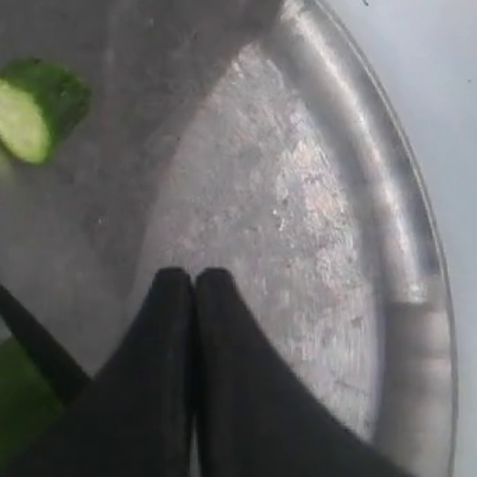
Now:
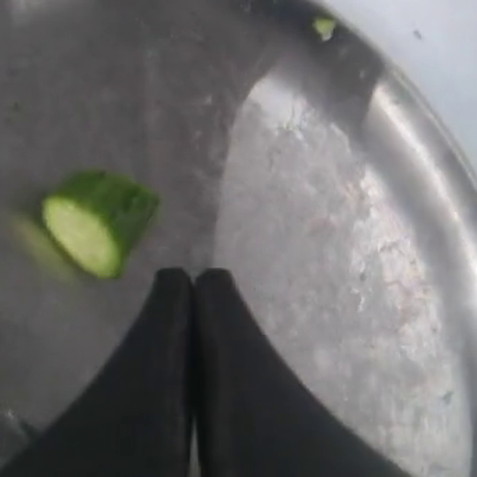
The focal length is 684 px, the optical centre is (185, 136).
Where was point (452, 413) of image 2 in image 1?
[360, 336]
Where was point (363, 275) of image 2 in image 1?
[285, 200]
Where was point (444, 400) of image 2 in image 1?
[353, 323]
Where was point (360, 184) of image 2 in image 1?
[290, 119]
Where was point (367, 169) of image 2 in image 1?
[298, 106]
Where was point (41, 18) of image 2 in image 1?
out of view
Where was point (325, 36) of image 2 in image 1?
out of view
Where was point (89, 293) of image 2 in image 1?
[19, 177]
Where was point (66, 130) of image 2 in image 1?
[8, 26]
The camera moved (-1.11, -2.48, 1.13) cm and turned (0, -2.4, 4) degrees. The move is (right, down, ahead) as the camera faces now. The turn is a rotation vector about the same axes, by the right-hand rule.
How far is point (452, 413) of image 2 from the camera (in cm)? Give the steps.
Match in image 1: (360, 336)
Lens distortion: small
Corrected for the turn = (360, 336) rotated by (0, 2.4, -4) degrees = (405, 325)
Shift in y = 325 - 413 = -88 px
Pixels from centre = 325 - 136 = 189 px
Depth = (focal length * move down - pixels from centre * move ahead) / shift = (684 * (-2.48) - 189 * 1.13) / (-88) = (-1696.32 - 213.57) / (-88) = -1909.89 / (-88) = 21.7 cm
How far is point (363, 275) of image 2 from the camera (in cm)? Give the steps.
Match in image 1: (285, 200)
Lens distortion: small
Corrected for the turn = (285, 200) rotated by (0, 2.4, -4) degrees = (319, 192)
Shift in y = 192 - 275 = -83 px
Pixels from centre = 192 - 136 = 56 px
Depth = (focal length * move down - pixels from centre * move ahead) / shift = (684 * (-2.48) - 56 * 1.13) / (-83) = (-1696.32 - 63.28) / (-83) = -1759.6 / (-83) = 21.2 cm
